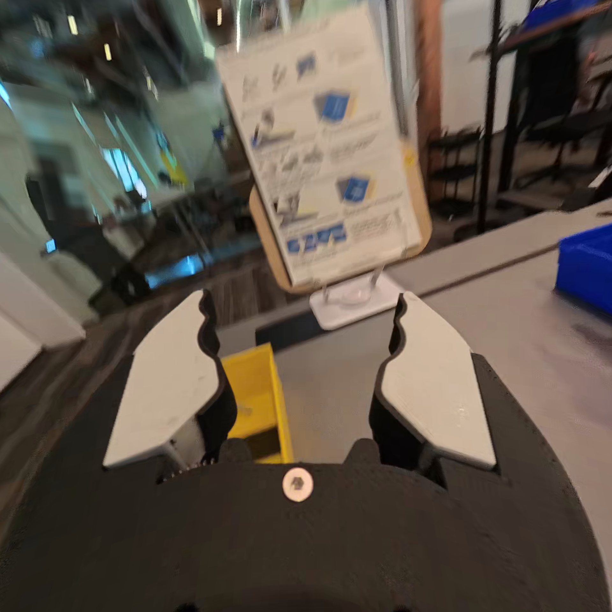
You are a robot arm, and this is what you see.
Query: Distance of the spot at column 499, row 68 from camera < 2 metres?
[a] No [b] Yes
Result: a
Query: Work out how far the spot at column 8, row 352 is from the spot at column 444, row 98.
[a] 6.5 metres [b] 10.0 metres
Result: a
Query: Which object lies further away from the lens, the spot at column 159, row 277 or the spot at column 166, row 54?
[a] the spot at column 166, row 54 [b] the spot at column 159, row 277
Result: a
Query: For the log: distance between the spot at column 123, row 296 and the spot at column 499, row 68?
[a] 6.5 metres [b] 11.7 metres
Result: a
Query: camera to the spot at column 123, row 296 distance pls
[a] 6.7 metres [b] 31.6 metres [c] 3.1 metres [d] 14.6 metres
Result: c
